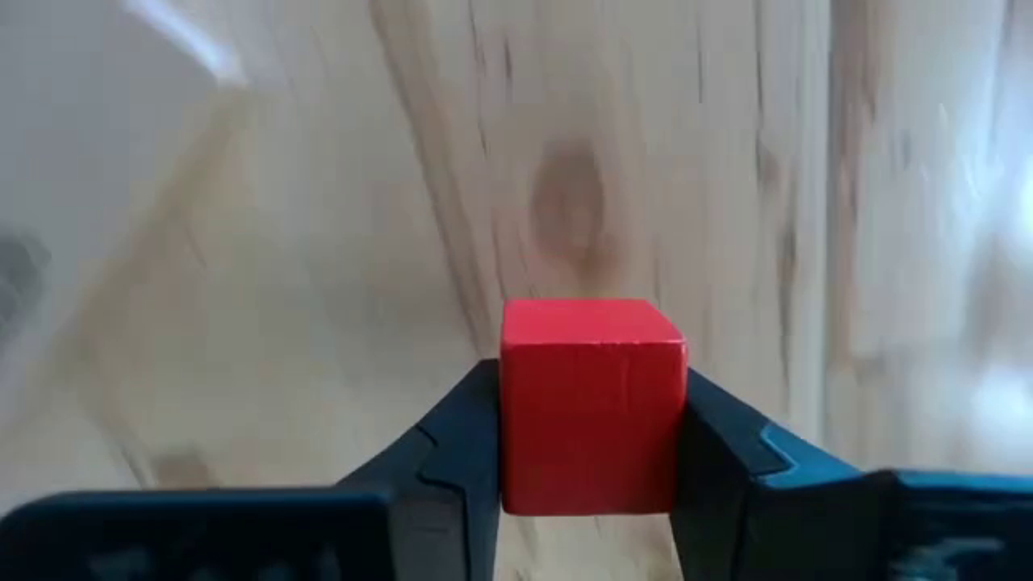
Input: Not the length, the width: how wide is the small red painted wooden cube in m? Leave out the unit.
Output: 0.029
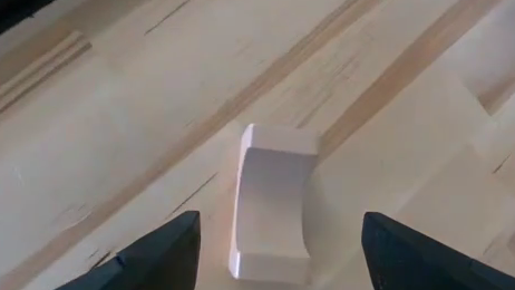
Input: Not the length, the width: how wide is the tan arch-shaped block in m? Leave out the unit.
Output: 0.031
